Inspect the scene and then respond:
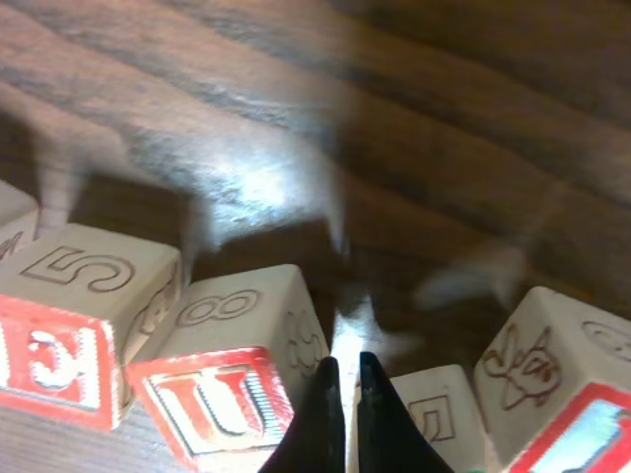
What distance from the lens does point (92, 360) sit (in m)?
0.083

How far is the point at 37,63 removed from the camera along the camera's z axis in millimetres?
91

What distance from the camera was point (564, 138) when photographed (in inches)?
3.18

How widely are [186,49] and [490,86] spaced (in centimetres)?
6.0

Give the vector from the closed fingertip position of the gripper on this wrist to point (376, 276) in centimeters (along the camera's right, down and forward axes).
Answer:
(1.0, -2.5, 0.5)

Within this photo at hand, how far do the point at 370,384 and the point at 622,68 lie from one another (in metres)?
0.074

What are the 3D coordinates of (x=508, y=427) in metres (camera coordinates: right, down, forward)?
(0.039, 0.038, 0.083)

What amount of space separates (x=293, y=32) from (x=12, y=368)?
0.086m

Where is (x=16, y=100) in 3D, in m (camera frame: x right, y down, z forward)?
(-0.065, -0.030, 0.095)

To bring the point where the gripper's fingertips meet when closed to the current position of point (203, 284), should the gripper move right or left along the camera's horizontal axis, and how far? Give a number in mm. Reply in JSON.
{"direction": "left", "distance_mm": 31}

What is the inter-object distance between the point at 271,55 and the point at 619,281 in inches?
3.52

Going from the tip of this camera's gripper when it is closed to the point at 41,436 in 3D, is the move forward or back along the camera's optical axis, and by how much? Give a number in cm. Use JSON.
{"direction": "forward", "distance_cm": 5.1}

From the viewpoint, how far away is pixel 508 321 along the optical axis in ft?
0.324

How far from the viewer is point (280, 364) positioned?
0.265ft

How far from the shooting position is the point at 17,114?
0.097 m

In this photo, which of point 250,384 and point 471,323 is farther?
point 471,323

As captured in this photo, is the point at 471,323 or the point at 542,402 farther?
the point at 471,323

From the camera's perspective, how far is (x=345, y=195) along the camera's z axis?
9.3 centimetres

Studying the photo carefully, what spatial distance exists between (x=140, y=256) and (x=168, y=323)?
18 mm

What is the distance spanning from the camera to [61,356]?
8.4cm

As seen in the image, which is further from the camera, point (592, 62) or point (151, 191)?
point (151, 191)

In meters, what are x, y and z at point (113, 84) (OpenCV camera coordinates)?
(-0.042, -0.032, 0.091)

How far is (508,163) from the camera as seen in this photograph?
8.5 centimetres

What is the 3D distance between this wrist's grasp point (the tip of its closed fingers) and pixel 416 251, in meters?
0.036
